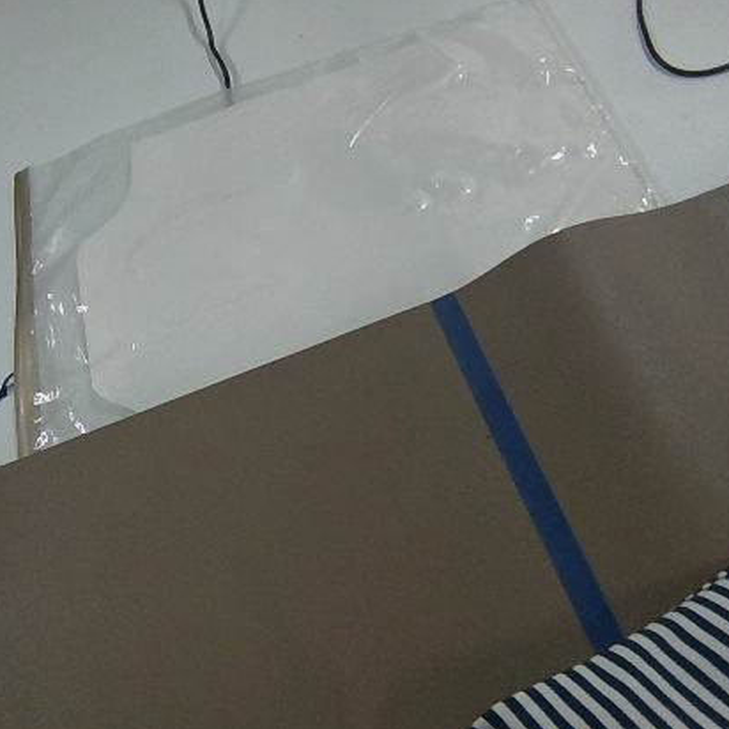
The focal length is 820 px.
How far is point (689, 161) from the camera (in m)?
0.455
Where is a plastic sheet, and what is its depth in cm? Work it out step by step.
Location: (214, 237)
Edges: (19, 313), (594, 93)
Apparent span = √((594 - 19)² + (313 - 93)²) = 616 px
Actual span ≈ 37.5 cm
Distance from the camera = focal length × actual span / apparent span = 820 × 37.5 / 616 = 49.9 cm
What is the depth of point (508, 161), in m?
0.482
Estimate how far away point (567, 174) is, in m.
0.469
